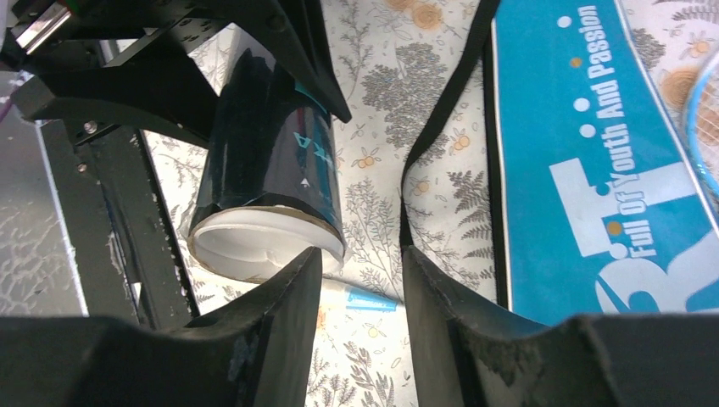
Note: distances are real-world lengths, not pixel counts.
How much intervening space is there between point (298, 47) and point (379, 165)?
0.706 feet

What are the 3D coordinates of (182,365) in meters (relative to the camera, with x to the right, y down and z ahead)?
(-0.022, 0.019, 0.044)

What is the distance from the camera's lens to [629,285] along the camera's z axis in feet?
0.97

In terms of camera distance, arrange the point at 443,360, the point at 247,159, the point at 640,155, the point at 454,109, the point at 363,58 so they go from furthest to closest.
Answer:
the point at 363,58 → the point at 454,109 → the point at 640,155 → the point at 247,159 → the point at 443,360

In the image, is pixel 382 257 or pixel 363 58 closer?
pixel 382 257

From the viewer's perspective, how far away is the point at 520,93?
333 mm

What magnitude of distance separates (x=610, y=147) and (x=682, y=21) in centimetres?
14.8

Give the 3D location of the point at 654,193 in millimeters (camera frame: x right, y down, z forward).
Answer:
(240, -12, 299)

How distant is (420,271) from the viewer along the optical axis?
0.368 ft

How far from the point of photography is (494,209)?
12.66 inches

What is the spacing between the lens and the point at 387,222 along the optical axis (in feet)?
1.20

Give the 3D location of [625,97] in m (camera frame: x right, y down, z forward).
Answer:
(0.224, -0.094, 0.310)

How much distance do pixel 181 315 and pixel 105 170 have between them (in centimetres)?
19.9

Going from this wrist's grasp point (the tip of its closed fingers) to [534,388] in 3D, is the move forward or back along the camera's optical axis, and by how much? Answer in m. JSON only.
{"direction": "back", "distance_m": 0.109}

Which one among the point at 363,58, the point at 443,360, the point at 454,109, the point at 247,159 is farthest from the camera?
the point at 363,58

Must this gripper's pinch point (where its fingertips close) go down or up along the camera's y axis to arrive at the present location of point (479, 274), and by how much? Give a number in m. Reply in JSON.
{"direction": "down", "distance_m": 0.044}

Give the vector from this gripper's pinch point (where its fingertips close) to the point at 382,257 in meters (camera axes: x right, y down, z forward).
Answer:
(0.020, 0.031, 0.213)

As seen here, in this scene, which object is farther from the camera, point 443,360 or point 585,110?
point 585,110

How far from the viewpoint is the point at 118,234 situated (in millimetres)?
420

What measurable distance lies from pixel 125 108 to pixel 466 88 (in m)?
0.30

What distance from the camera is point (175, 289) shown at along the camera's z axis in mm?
399

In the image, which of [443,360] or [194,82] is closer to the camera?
[443,360]

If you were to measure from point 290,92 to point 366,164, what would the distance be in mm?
196

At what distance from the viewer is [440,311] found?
0.08 metres

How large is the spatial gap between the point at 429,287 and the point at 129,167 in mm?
447

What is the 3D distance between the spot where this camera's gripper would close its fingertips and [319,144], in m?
0.06

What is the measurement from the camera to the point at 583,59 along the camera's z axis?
12.67 inches
